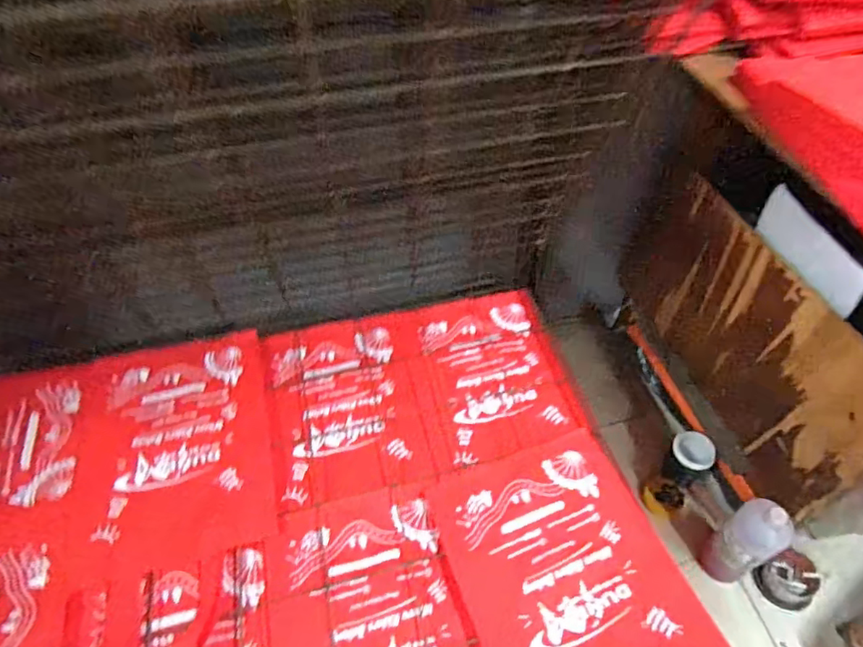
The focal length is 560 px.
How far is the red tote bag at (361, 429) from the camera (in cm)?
86.8
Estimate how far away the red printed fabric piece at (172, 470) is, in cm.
80.5
